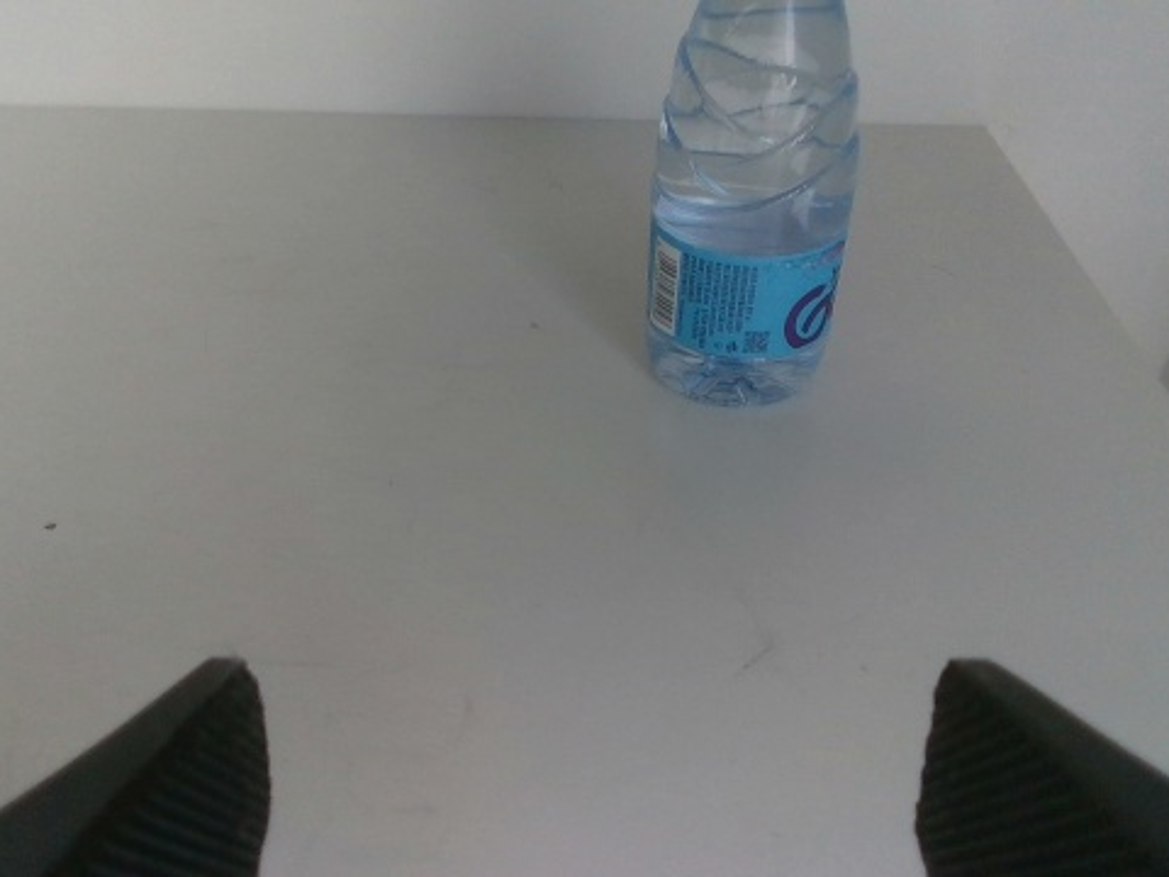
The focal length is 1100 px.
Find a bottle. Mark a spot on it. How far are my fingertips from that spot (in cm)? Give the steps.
Where the fingertips would meet: at (603, 731), depth ≈ 11.9 cm
Bottle: at (756, 147), depth ≈ 33.2 cm
Forward = object depth - fingertip depth = 33.2 - 11.9 = 21.3 cm
Right of the fingertips ≈ 5.8 cm
Down from the fingertips ≈ -11.9 cm
Straight-line distance = √(forward² + right² + down²) = √(21.3² + 5.8² + (-11.9)²) = 25.1 cm
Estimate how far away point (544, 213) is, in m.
0.523
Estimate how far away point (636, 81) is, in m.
0.598
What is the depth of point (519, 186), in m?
0.548
